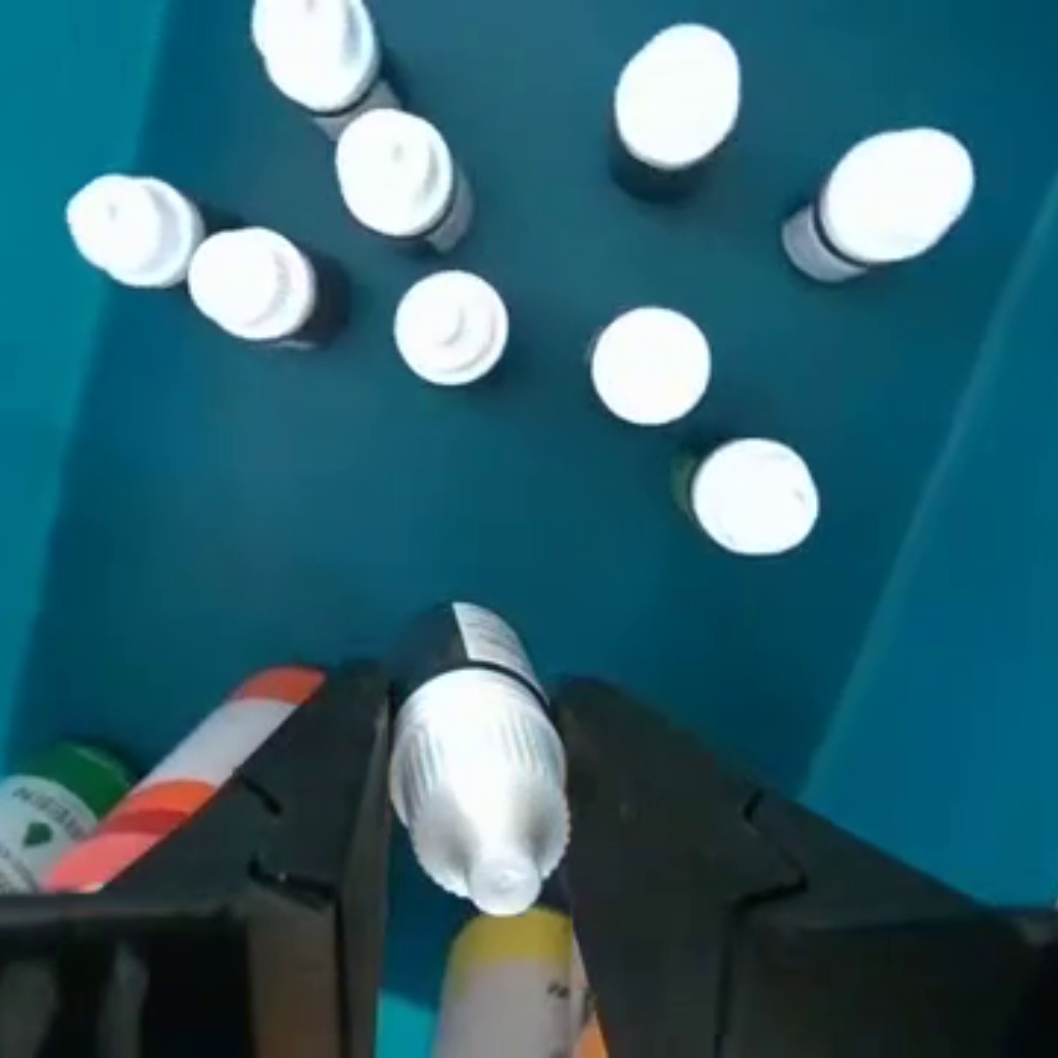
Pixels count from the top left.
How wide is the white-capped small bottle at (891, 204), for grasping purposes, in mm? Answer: That'd be about 18 mm.
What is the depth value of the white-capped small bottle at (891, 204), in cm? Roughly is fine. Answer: About 13 cm.
